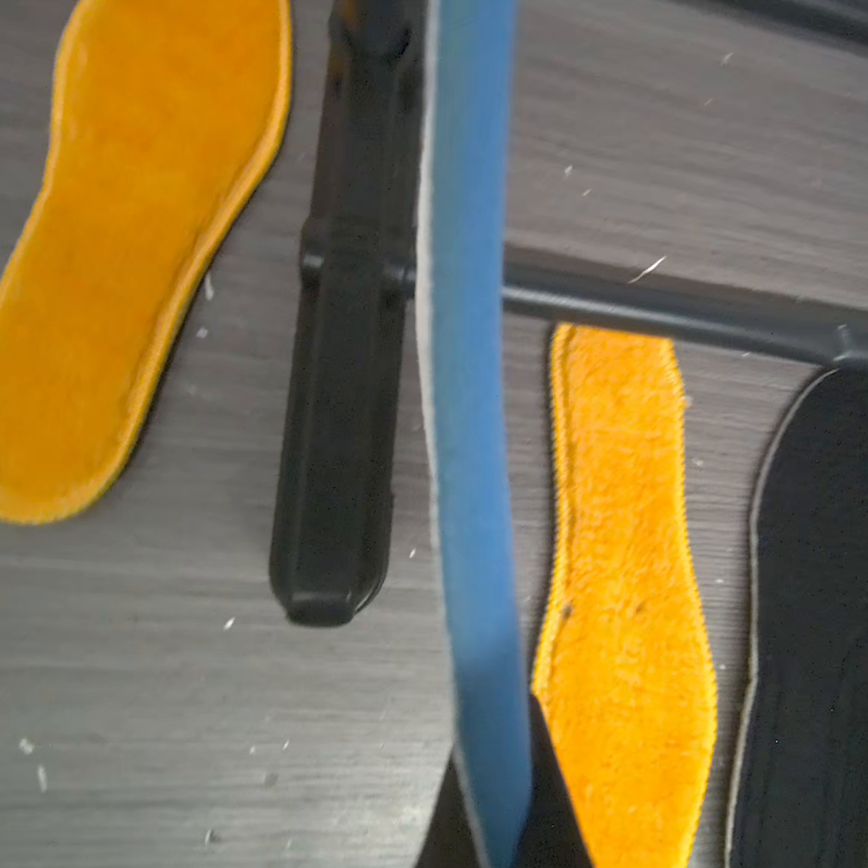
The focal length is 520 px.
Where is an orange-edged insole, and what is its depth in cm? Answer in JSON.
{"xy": [624, 667], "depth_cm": 20.3}
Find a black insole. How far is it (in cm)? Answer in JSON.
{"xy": [833, 497], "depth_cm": 22.8}
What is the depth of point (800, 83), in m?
0.265
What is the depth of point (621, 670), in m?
0.202
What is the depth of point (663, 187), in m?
0.240
